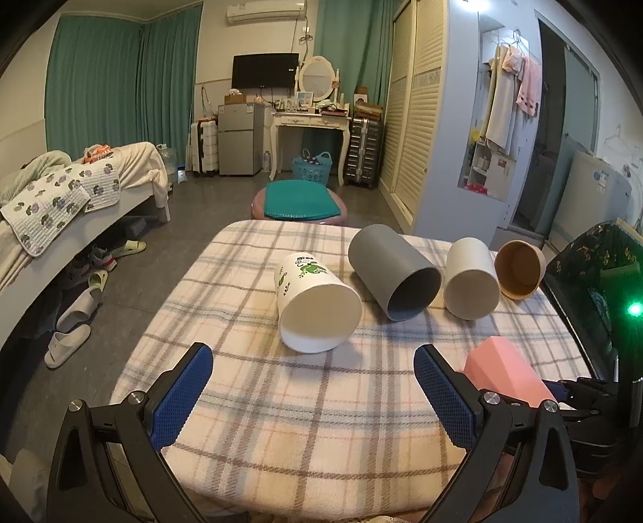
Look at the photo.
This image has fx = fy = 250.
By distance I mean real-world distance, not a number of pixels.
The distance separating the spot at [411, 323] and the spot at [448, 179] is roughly 127.4 centimetres.
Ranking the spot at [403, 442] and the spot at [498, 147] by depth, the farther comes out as the spot at [498, 147].
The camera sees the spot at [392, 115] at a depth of 193.9 centimetres.
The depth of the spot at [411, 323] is 25.1 centimetres.
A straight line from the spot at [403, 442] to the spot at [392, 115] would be 255.4 centimetres long.
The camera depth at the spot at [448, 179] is 116.6 centimetres.
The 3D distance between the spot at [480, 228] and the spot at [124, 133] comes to 397.1 centimetres.
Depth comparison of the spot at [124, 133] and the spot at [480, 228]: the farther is the spot at [124, 133].
